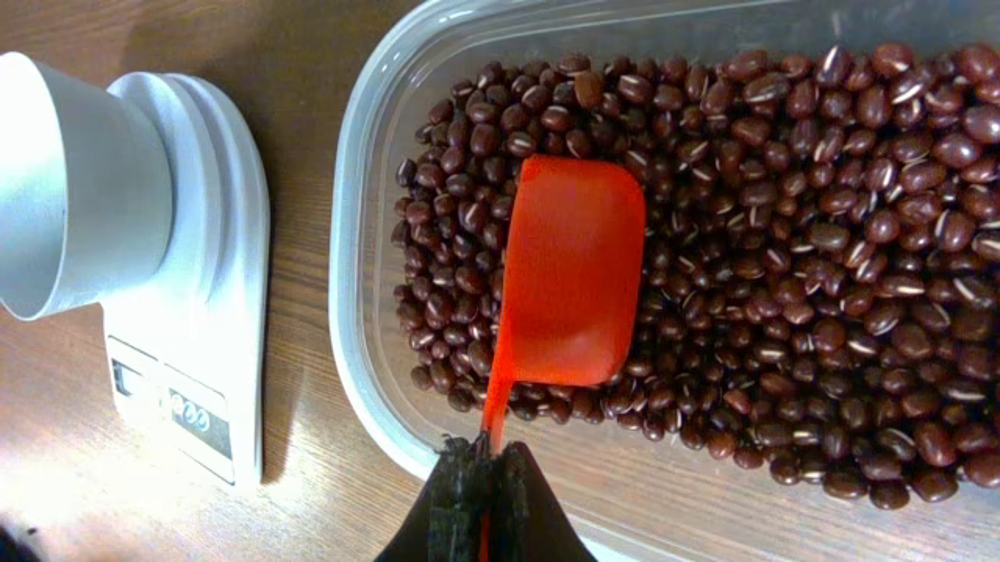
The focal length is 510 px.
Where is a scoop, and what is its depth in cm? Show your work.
Position in the image: (578, 224)
Edges: (503, 301), (633, 319)
Apparent size = √((633 − 503)² + (319 − 301)²) = 131 px
Physical size ≈ 2.8 cm
Depth = focal length × physical size / apparent size = 510 × 2.8 / 131 = 10.9 cm
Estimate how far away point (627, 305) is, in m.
0.108
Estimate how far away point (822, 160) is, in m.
0.102
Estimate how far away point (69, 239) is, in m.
0.203
